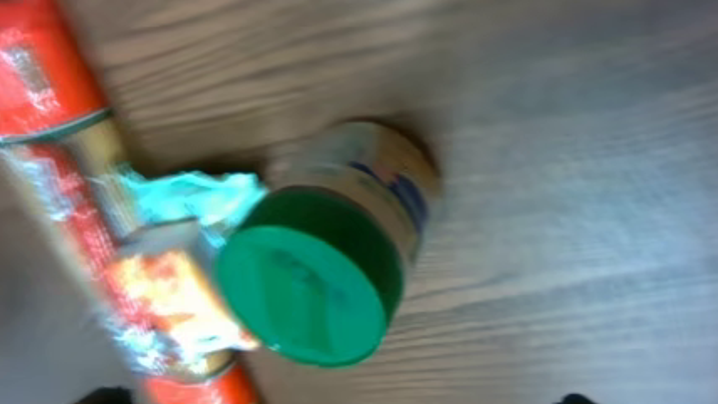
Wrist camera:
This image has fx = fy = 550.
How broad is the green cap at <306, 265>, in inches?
2.4 inches

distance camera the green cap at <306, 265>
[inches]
7.1 inches

